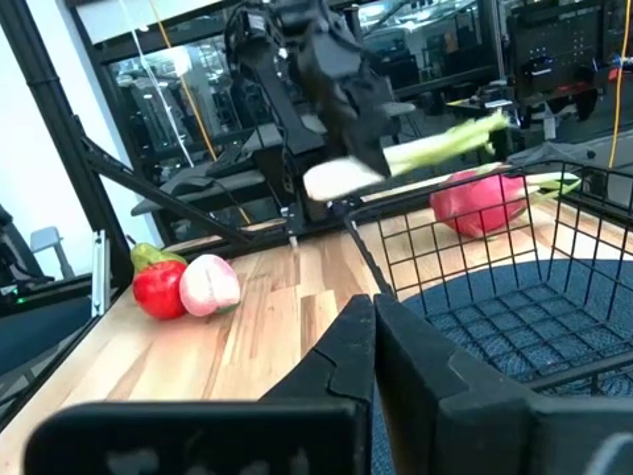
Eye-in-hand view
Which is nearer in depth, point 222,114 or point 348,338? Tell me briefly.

point 348,338

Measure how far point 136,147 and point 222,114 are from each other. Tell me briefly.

Best guess: 0.80 metres.

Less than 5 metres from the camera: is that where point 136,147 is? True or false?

True

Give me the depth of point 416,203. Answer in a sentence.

It's 0.76 metres away.

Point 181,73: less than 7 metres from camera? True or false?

True

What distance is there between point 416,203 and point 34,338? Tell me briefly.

Roughly 1.46 metres in a straight line.

